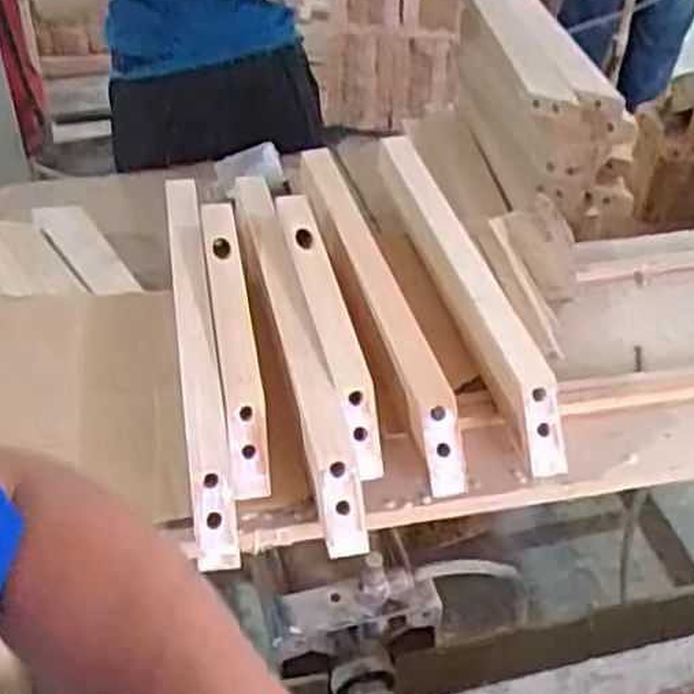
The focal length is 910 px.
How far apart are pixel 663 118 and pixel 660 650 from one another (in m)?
0.934

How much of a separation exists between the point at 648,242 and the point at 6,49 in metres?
1.477

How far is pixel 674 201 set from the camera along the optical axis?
1361mm

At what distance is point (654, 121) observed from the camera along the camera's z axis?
1.410 metres

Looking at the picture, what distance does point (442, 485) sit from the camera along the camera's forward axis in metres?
0.688

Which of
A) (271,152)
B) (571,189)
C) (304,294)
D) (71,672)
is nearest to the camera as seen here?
(71,672)

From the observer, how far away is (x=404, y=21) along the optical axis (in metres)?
2.627

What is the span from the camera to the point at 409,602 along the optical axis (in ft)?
2.325

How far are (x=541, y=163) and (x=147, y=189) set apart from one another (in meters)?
0.570

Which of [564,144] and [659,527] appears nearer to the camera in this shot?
[564,144]

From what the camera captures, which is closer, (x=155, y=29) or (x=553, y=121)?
(x=553, y=121)

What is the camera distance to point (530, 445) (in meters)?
0.699

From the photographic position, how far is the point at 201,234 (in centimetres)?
82.4

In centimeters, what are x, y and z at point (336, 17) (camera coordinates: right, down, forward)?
(-3.5, -99.3, 281.1)

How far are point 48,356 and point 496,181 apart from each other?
933 mm

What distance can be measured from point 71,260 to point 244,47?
475mm

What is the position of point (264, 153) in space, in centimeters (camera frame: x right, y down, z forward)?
(-10.5, -24.5, 117.3)

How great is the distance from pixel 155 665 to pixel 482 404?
49.7cm

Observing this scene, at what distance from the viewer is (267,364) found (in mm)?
826

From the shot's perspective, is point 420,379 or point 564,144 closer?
point 420,379

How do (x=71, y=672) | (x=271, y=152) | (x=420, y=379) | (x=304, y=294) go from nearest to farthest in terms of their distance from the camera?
(x=71, y=672)
(x=420, y=379)
(x=304, y=294)
(x=271, y=152)

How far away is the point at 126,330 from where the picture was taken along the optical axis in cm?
76.5

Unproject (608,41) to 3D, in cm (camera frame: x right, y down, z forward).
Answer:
(66.6, -77.7, 240.1)
